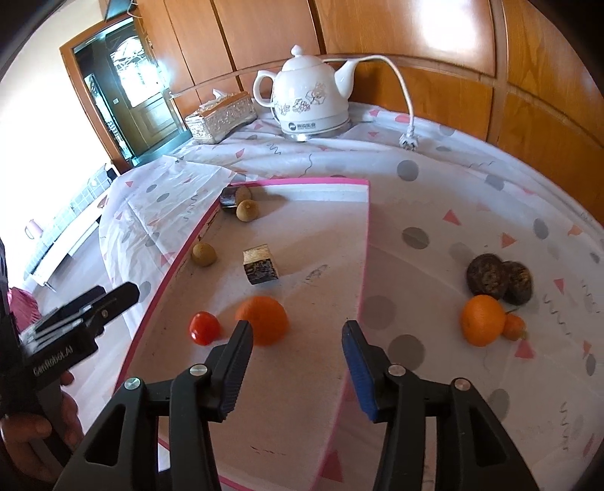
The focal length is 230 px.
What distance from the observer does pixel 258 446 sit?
12.9cm

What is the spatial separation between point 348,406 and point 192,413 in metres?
0.124

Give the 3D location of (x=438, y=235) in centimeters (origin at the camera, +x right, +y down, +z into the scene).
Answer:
(15.1, -3.0, 21.3)

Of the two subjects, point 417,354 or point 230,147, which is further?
point 230,147

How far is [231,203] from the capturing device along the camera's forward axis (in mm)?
269

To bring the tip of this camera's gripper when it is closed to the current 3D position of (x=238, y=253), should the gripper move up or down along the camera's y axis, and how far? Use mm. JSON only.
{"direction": "up", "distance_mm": 47}

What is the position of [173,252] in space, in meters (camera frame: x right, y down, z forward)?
(-0.164, -0.015, 0.279)

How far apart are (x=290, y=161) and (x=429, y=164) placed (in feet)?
0.691

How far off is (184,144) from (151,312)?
645 mm

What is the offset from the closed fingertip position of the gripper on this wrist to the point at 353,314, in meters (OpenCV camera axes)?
(0.044, 0.004, 0.050)

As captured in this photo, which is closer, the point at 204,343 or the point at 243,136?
the point at 204,343

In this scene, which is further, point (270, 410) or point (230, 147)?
point (230, 147)

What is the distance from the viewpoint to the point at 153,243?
1.001 ft

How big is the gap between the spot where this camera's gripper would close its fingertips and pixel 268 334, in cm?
4.2

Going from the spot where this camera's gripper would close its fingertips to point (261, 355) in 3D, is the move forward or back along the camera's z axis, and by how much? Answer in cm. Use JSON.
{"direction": "forward", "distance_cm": 4.5}

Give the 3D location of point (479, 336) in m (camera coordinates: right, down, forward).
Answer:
(0.136, 0.055, 0.128)

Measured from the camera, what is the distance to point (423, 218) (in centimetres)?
23.0

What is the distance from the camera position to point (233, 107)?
0.499 m

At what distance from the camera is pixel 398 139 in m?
0.348

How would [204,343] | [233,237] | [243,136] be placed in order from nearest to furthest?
[204,343] → [233,237] → [243,136]

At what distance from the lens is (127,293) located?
5.39 inches

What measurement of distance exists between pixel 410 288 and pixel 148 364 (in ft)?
0.850

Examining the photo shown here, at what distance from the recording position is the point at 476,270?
161 mm

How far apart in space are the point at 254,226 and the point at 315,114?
257 millimetres

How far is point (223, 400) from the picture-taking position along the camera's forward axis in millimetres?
65

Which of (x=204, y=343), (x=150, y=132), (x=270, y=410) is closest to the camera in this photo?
(x=270, y=410)

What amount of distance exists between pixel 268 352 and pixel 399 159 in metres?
0.284
